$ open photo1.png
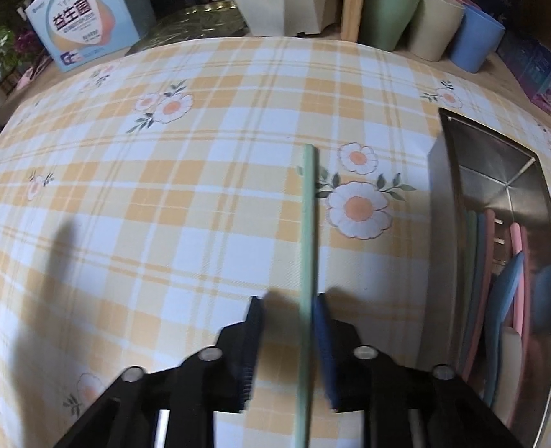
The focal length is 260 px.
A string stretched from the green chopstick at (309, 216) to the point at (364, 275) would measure 4.5 cm.
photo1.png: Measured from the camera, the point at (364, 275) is 13.0 cm away.
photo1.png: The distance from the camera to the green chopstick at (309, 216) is 14.6 cm.
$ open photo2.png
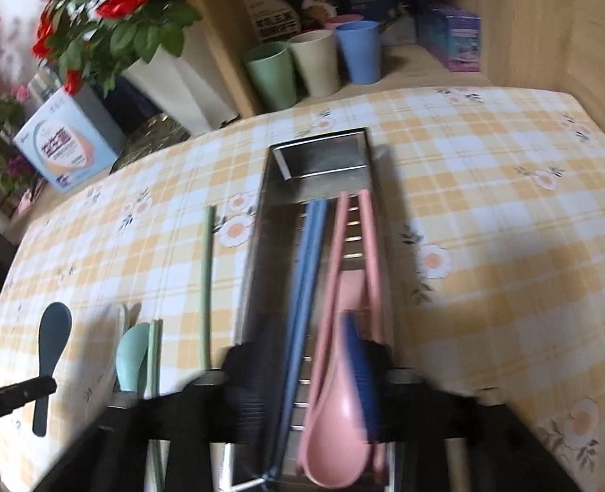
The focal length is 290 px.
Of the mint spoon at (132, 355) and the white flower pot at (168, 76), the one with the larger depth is the white flower pot.
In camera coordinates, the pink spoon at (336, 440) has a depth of 13.6 cm.
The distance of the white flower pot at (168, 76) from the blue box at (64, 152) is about 40.4 cm.
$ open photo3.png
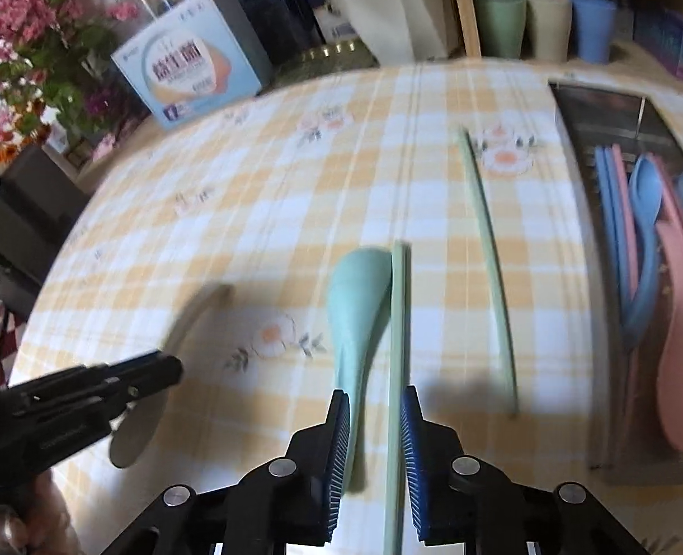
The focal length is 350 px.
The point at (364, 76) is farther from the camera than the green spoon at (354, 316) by 20.7 cm.
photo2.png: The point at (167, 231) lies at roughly 30.3 cm from the camera.
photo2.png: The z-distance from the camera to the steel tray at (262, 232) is 21.7 cm.
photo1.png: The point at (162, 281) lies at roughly 13.5 cm from the camera.
